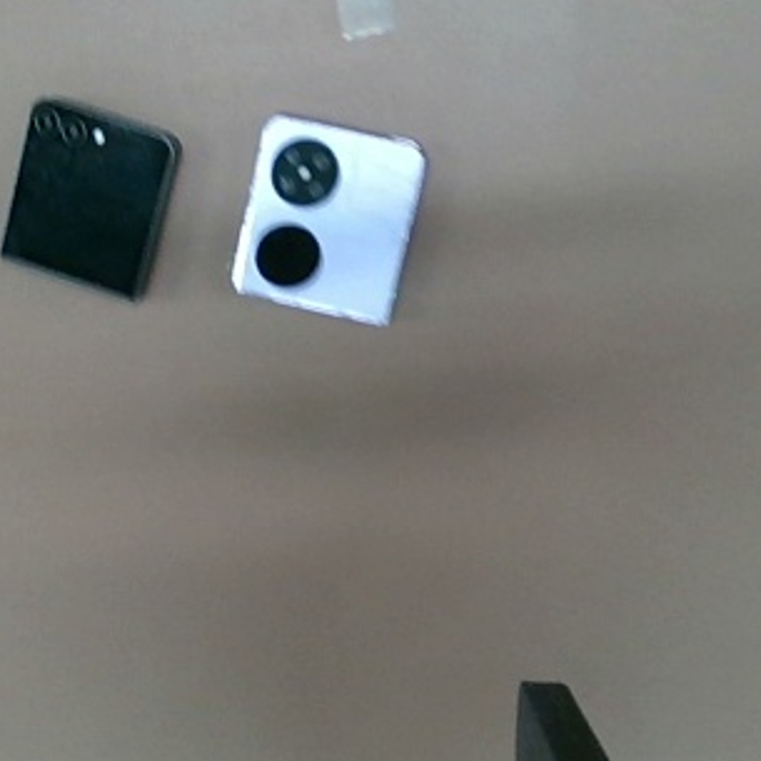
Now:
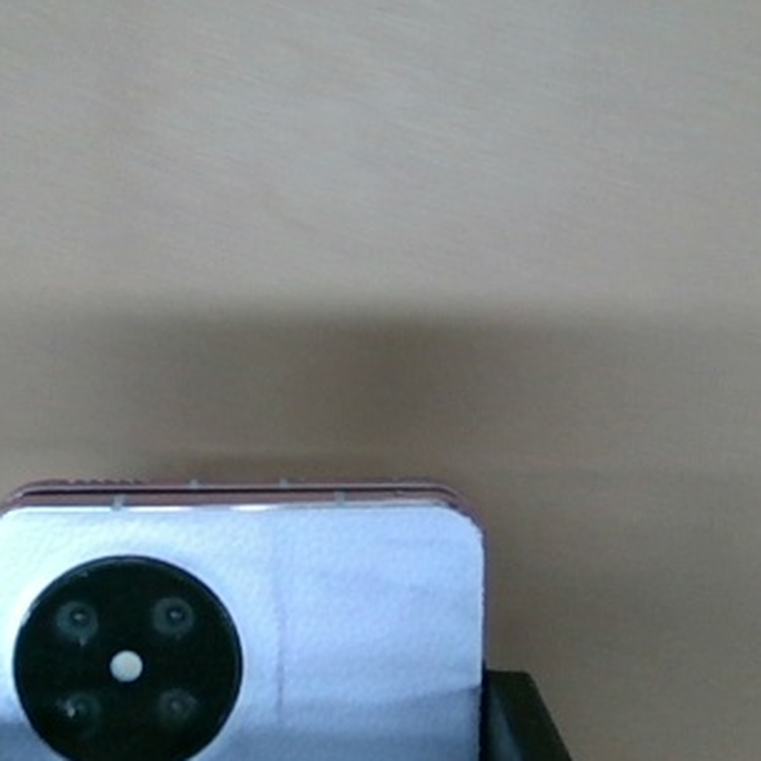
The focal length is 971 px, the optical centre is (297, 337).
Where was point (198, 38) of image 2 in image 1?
out of view
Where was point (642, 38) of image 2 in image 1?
out of view
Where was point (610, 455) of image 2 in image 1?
out of view
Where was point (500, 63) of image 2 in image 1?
out of view
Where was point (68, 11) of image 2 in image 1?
out of view
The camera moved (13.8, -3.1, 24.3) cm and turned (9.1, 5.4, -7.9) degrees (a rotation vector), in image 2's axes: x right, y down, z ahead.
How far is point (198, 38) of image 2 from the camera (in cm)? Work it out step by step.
Match in image 1: out of view, so can't triangulate
Depth ≈ 19.9 cm
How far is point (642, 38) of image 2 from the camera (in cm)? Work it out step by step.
Match in image 1: out of view, so can't triangulate
Depth ≈ 19.3 cm
